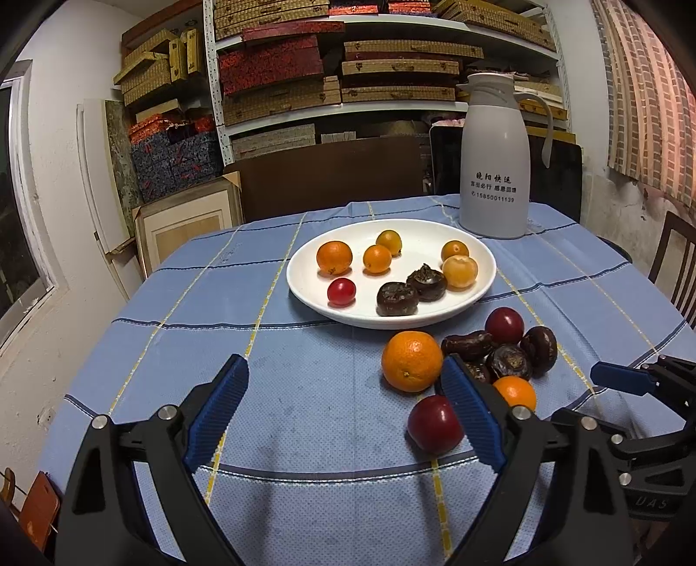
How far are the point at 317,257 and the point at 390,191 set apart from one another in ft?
3.071

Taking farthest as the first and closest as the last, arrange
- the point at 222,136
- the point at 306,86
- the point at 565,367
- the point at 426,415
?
the point at 222,136
the point at 306,86
the point at 565,367
the point at 426,415

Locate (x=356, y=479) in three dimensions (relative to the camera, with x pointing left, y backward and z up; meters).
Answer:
(-0.009, -0.143, -0.127)

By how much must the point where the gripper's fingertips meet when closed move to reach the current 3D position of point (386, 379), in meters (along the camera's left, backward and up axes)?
(-0.033, -0.064, -0.036)

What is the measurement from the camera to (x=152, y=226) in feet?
3.559

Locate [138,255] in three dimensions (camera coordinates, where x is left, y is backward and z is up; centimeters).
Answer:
(114.8, -116.4, 17.2)

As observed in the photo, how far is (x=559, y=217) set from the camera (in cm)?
44.3

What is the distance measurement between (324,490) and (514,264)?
0.367m

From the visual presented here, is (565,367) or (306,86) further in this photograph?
(306,86)

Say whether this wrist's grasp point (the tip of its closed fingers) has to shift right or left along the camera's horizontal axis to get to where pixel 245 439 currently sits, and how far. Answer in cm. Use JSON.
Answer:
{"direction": "left", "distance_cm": 7.6}

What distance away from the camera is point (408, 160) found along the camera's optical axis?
1.091m

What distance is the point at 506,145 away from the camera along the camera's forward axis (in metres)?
0.331

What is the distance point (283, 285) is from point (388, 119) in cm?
111.8

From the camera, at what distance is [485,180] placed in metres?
0.378

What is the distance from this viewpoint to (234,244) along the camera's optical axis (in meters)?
0.532

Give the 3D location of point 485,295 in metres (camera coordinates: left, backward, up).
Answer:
(-0.169, -0.289, -0.010)

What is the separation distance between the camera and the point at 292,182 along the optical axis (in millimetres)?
1108

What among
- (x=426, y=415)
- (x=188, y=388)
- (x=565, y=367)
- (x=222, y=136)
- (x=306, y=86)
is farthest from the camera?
(x=222, y=136)

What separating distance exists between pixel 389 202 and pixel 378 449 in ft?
1.847

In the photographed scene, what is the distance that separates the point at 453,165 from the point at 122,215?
1.697 meters

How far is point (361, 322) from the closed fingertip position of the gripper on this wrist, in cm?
10.0

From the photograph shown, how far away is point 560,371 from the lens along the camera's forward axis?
6.92 inches

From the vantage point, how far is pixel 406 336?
0.190 m

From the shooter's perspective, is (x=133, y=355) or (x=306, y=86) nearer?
(x=133, y=355)

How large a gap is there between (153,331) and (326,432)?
0.283m

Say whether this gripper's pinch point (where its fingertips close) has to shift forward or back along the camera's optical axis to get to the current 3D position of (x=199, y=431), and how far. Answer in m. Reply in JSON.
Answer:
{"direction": "back", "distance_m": 0.066}
